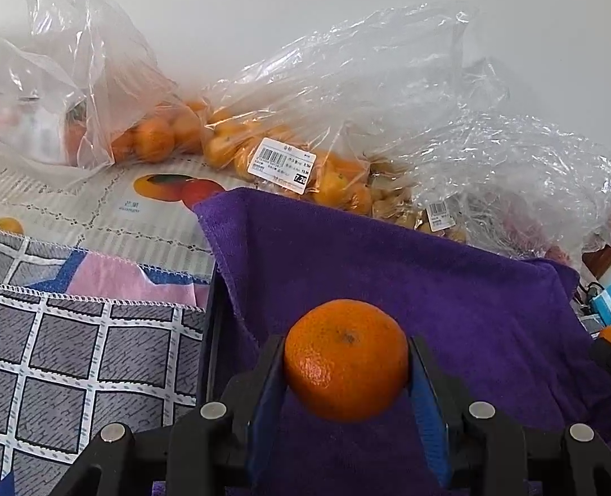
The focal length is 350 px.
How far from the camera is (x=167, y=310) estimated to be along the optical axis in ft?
0.595

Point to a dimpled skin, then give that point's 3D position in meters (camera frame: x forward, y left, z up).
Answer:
(346,358), at (0.096, -0.012, -0.032)

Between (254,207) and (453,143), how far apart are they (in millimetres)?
209

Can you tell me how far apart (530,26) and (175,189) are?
1.447 ft

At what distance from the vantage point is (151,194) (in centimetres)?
25.3

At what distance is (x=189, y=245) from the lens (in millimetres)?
229

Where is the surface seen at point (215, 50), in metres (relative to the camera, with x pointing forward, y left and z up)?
(0.317, 0.101, 0.208)

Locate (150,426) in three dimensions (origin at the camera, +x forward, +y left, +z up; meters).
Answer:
(0.129, 0.072, -0.078)

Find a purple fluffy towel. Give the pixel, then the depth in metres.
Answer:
(381, 271), 0.261 metres

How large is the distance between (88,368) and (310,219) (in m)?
0.171

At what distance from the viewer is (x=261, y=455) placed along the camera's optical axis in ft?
0.232

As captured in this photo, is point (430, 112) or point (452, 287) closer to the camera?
point (452, 287)

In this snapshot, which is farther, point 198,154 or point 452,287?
point 198,154

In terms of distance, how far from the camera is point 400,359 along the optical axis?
10.0cm

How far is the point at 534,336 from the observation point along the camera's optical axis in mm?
259

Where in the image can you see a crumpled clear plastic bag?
(8, 103)

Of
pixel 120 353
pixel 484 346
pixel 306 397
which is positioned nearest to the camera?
pixel 306 397

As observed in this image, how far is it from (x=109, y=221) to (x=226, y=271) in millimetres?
114

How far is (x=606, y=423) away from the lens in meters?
0.180

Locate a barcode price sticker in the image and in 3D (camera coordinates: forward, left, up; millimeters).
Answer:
[261,147], at (300, 40, 90)

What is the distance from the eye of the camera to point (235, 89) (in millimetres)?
297

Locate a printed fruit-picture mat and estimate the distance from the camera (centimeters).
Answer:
(71, 203), 21.6 centimeters
